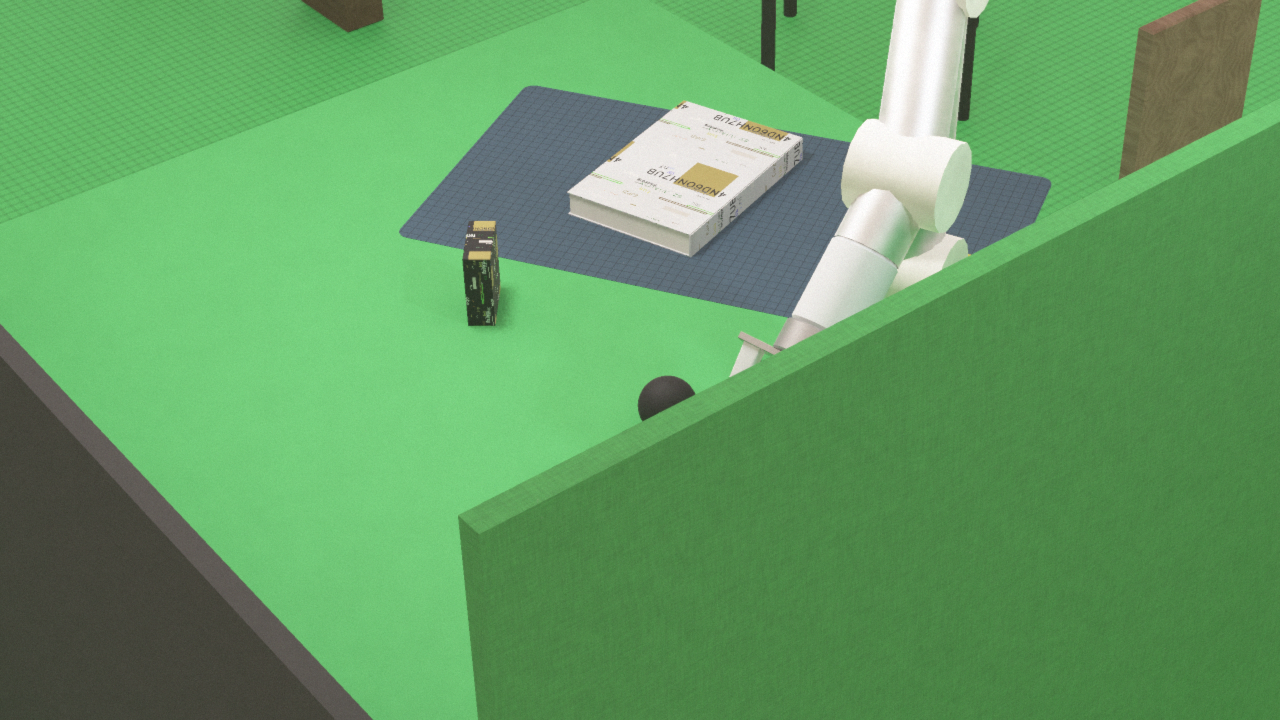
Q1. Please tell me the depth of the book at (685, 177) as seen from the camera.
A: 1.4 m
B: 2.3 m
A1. B: 2.3 m

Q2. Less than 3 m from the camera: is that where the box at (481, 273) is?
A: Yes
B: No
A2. A: Yes

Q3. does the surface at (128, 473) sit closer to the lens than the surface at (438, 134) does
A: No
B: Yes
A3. B: Yes

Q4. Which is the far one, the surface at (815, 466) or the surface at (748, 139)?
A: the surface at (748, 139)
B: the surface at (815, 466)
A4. A: the surface at (748, 139)

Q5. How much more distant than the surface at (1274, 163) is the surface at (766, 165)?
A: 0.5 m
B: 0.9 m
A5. B: 0.9 m

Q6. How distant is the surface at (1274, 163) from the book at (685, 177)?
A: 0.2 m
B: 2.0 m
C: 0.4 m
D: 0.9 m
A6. D: 0.9 m

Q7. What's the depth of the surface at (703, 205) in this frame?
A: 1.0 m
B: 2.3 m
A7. B: 2.3 m

